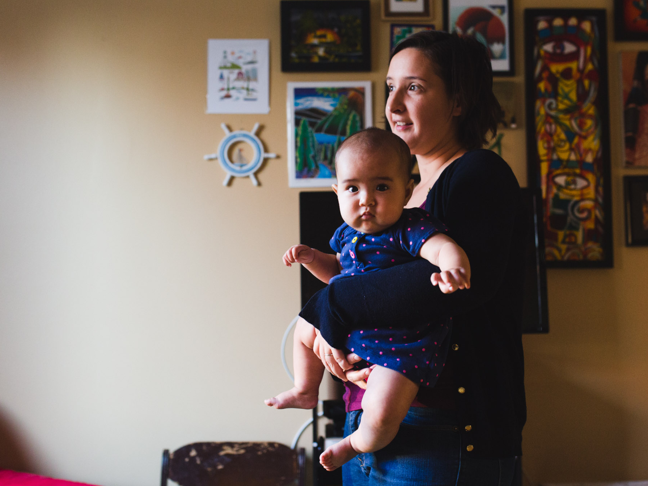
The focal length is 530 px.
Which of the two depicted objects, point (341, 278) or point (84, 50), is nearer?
point (341, 278)

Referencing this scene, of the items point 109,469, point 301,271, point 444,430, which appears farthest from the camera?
point 109,469

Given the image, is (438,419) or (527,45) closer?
(438,419)

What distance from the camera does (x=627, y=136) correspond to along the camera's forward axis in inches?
104

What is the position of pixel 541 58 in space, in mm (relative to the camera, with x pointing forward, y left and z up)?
(2645, -1079, 915)

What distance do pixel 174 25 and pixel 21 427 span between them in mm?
2101

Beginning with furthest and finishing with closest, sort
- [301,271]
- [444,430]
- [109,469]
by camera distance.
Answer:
[109,469], [301,271], [444,430]

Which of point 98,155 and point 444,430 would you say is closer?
point 444,430

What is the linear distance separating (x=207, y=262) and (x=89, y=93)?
1.03 meters

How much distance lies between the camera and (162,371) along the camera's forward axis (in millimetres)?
2534

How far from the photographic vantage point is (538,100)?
263 centimetres

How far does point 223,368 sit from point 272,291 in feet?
1.44

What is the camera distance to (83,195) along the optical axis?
2.57m

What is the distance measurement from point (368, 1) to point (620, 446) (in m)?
2.49

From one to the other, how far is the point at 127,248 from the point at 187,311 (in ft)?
1.41

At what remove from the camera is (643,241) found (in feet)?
8.64

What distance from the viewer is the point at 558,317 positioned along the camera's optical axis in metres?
2.60

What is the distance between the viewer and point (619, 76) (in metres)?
2.67

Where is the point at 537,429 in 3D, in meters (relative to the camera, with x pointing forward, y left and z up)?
(2.57, -1.03, -0.90)

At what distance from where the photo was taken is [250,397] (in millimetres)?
2540

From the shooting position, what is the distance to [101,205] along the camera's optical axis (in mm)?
2570

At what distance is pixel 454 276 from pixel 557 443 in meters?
2.24

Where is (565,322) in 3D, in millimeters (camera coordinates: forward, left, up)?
(2597, -1175, -389)
